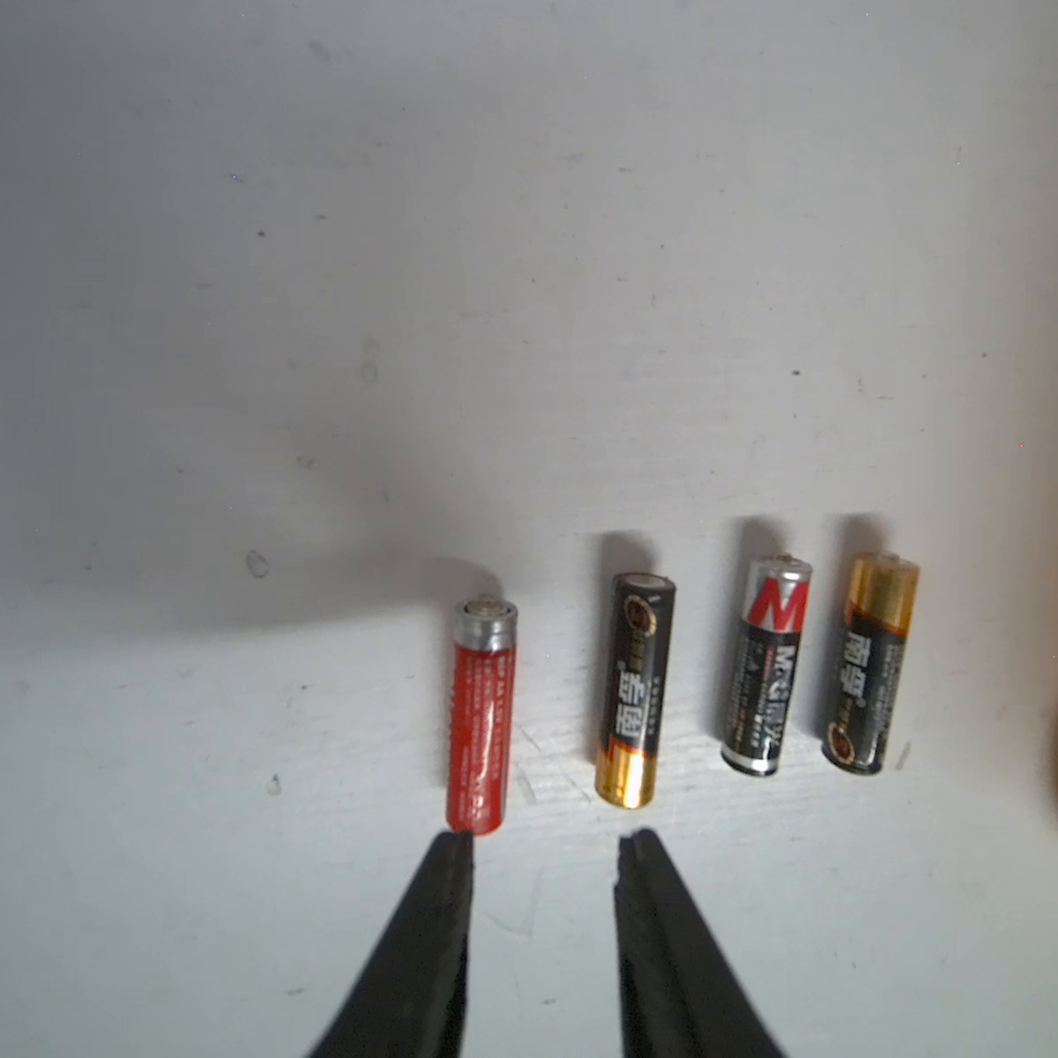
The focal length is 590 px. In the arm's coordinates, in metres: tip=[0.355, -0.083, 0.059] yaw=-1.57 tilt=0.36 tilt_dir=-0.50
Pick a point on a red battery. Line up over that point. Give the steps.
Red battery: at (484, 622)
Spot straight below the gripper: (520, 731)
Error right in the picture ≈ -0.007 m
Error up in the picture ≈ 0.025 m
Picture right, in the arm's axes = (cos(yaw), sin(yaw)) = (cos(-1.57), sin(-1.57)) = (0.001, -1.000)
Picture up, in the arm's axes = (-sin(yaw), cos(yaw)) = (1.000, 0.001)
Move = error right × picture right + error up × picture up = -0.007 × (0.001, -1.000) + 0.025 × (1.000, 0.001) = (0.025, 0.007) m
Goal = tip + move = (0.355, -0.083) + (0.025, 0.007) = (0.380, -0.076) m
Distance to move = √(0.025² + 0.007²) = 0.026 m
Lined up to begin with (within 0.02 m)? 0.026 ≥ 0.02, so no
